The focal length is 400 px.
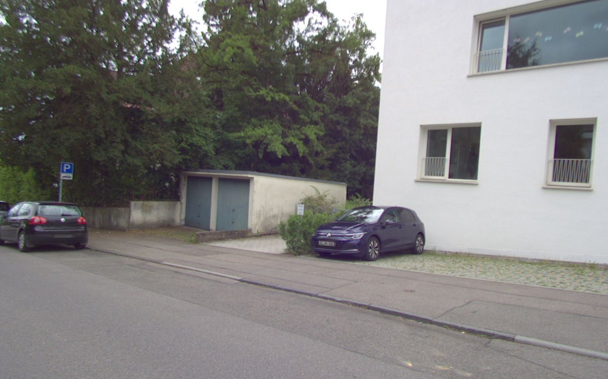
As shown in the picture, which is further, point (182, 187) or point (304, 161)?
point (304, 161)

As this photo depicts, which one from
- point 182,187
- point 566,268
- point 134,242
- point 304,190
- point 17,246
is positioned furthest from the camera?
point 182,187

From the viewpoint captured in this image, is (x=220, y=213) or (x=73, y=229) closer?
(x=73, y=229)

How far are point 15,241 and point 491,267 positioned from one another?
13.5 metres

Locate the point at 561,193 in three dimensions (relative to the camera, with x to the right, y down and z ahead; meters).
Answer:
(7.13, 0.12, 11.11)

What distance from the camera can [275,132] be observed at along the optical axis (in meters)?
20.1

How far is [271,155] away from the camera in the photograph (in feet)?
74.2

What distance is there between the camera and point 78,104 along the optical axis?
18.8m

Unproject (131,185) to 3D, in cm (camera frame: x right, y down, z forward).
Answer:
(-753, -16, 1759)

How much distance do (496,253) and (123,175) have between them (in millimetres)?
15238

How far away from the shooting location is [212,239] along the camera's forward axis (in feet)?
47.7

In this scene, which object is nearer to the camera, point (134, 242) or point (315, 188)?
point (134, 242)

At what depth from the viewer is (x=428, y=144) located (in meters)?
14.1

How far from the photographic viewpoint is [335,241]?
1013 centimetres

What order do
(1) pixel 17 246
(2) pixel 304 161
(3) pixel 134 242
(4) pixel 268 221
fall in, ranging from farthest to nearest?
(2) pixel 304 161
(4) pixel 268 221
(3) pixel 134 242
(1) pixel 17 246

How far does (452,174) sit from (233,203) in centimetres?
877

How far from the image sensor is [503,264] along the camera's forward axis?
1020 cm

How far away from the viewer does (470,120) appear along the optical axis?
1278cm

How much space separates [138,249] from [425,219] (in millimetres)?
9446

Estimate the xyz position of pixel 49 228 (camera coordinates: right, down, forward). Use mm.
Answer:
(-7449, 1108, 11829)

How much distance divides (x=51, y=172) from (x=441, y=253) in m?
22.6

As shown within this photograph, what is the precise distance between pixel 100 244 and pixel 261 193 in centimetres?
599

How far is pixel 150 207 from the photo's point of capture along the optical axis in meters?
18.4
